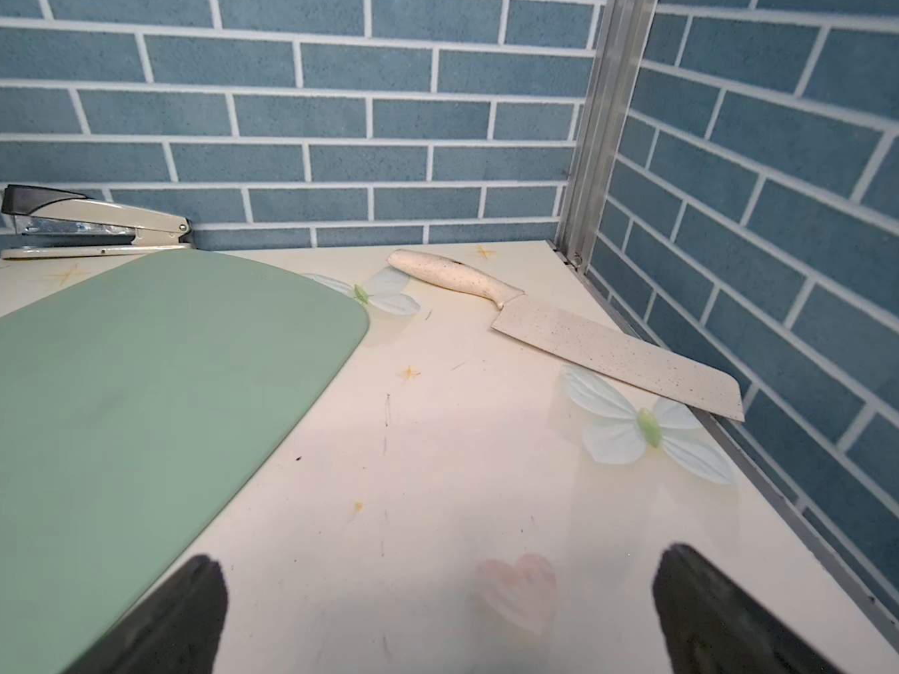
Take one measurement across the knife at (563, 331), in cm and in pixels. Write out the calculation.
Physical span ≈ 30.8 cm
Edge pixels: (388, 258), (742, 407)
Apparent span = √((742 - 388)² + (407 - 258)²) = 384 px
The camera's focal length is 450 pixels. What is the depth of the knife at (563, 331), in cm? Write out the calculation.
Depth = focal length × physical span / apparent span = 450 × 30.8 / 384 = 36.1 cm
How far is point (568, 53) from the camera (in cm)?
44.1
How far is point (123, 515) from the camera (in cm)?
22.2
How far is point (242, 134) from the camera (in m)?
0.420
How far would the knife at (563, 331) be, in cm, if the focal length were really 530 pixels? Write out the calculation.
Depth = focal length × physical span / apparent span = 530 × 30.8 / 384 = 42.5 cm
